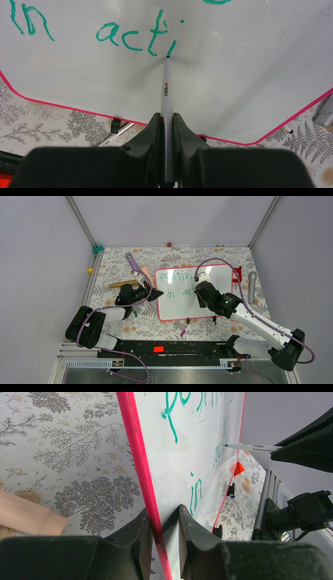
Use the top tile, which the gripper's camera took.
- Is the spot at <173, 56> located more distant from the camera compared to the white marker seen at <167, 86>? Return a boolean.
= True
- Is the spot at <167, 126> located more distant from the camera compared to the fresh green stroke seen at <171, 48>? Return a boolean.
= False
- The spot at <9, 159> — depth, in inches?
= 11.6
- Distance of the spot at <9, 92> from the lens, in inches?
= 11.4
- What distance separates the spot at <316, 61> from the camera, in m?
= 0.171
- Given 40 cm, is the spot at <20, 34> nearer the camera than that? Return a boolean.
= True
